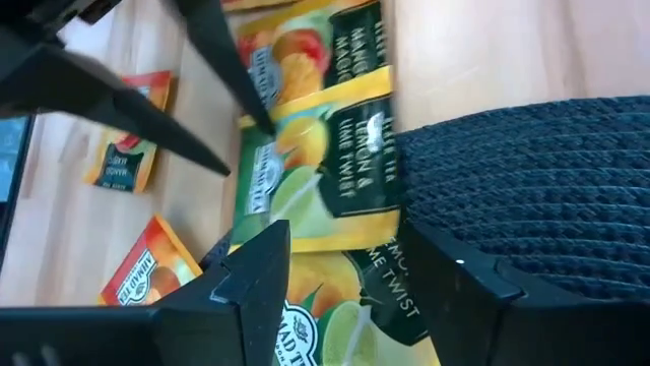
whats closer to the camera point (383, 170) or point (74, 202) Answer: Point (383, 170), by the look of it.
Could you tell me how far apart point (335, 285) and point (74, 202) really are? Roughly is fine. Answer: Looks like 0.20 m.
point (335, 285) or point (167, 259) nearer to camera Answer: It's point (335, 285).
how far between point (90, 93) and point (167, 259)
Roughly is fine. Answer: I get 0.08 m.
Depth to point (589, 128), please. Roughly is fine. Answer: I'd estimate 0.09 m.
